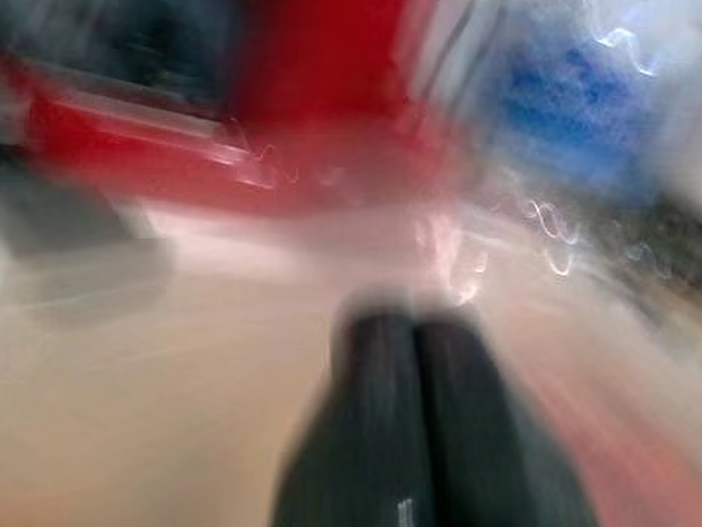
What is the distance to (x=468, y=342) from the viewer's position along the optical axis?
82 millimetres

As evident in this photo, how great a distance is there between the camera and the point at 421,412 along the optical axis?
0.228 feet

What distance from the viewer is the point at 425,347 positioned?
0.267 ft

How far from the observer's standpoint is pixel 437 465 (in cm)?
6.4

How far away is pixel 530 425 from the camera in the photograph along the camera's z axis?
6.9 cm

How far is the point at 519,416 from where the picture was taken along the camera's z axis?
0.069 meters

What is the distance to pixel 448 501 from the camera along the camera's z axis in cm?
6.2
